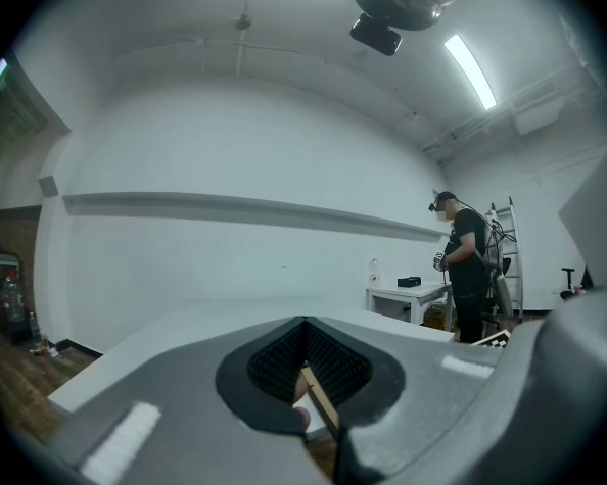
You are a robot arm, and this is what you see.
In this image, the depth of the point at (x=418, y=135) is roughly 1.8m.
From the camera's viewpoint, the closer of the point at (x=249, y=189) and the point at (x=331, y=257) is the point at (x=249, y=189).
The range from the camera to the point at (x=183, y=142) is 0.9m.
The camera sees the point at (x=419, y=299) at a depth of 0.9m.
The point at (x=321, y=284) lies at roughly 1.3m from the camera.
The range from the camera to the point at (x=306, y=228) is 1.3m.
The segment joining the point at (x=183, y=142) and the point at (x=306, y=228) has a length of 1.2m.
